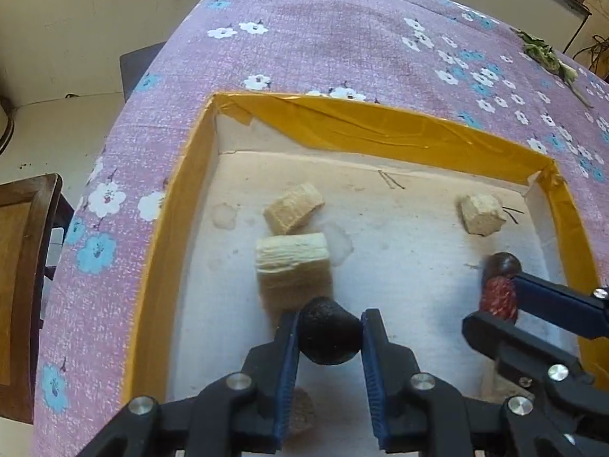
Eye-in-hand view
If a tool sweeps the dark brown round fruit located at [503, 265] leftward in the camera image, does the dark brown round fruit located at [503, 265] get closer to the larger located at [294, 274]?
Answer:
yes
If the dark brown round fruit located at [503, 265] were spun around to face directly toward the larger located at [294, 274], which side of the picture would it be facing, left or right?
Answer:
left
